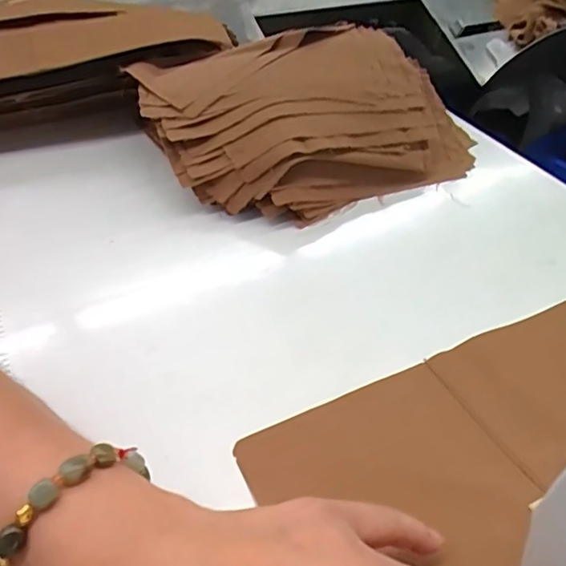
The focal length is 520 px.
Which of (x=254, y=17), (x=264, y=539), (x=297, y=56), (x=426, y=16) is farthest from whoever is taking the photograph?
(x=426, y=16)

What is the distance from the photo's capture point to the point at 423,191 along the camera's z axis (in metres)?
0.476

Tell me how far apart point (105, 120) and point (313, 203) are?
0.277 m

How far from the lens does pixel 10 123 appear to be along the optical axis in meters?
0.491

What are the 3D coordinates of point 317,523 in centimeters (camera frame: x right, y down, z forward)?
(1.3, 9.3, 20.3)

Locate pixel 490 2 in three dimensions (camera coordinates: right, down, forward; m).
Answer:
(0.398, -0.538, 1.005)

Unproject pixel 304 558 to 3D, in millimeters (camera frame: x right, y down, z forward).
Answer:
(8, 99, 189)

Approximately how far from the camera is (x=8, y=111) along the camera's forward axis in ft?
1.534

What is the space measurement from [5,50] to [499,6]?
85.5cm

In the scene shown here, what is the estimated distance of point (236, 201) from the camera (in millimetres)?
424

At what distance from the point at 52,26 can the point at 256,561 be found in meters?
0.490

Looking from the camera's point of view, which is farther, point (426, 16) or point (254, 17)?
point (426, 16)

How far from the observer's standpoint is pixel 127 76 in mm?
464

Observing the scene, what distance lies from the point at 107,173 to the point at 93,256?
84 mm

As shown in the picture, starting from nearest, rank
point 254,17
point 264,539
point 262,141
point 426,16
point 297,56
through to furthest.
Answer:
point 264,539, point 262,141, point 297,56, point 254,17, point 426,16

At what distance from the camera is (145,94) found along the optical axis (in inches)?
17.55

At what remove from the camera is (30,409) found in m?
0.235

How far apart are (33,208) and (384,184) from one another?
0.993 ft

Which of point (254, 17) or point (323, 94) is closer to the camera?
point (323, 94)

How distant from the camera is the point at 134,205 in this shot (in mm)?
446

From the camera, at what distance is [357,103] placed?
0.448 meters

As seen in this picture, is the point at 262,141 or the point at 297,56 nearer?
the point at 262,141
